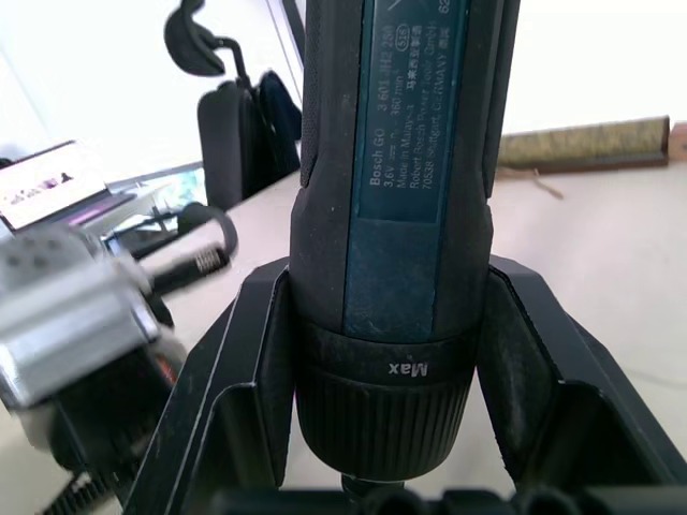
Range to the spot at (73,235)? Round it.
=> 10 centimeters
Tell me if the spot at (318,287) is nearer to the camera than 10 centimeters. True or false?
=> True
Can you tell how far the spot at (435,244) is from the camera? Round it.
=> 7 centimeters
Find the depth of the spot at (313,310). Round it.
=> 7 centimeters
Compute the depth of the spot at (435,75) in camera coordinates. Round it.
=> 6 centimeters
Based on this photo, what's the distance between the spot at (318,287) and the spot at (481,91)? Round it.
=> 4 centimeters
